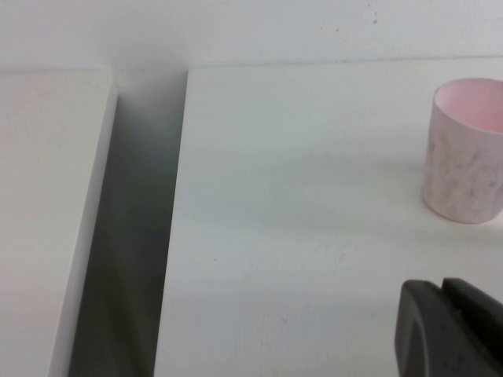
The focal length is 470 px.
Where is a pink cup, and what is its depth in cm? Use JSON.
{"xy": [465, 149], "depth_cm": 30.7}
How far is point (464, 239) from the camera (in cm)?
34.1
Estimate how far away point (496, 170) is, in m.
0.308
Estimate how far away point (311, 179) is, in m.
0.398
